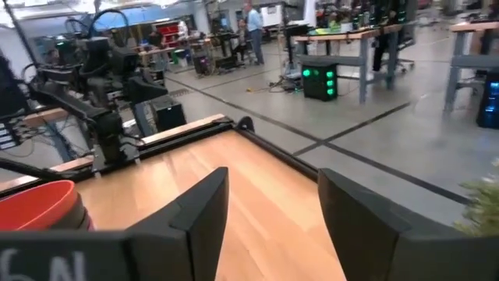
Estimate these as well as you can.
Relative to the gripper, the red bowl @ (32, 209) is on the left.
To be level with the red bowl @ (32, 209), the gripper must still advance 7 in.
